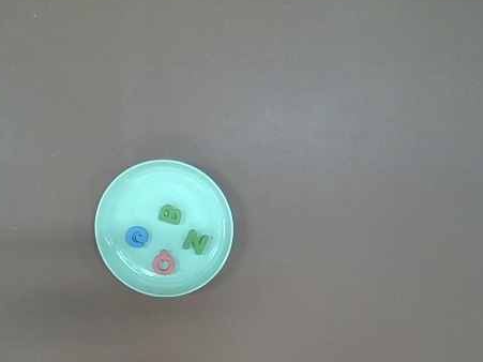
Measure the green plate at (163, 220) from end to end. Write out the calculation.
Physical size ≈ 19.7 cm
Opposite edges: (95, 228), (232, 228)
Size in the image = 232 - 95 = 137 px
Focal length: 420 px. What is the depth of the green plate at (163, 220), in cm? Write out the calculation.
Depth = focal length × physical size / size in the image = 420 × 19.7 / 137 = 60.4 cm
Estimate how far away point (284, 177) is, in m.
0.604
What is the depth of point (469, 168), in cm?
59.9
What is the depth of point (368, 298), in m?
0.634
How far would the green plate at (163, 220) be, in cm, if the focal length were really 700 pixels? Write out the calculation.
Depth = focal length × physical size / size in the image = 700 × 19.7 / 137 = 100.7 cm
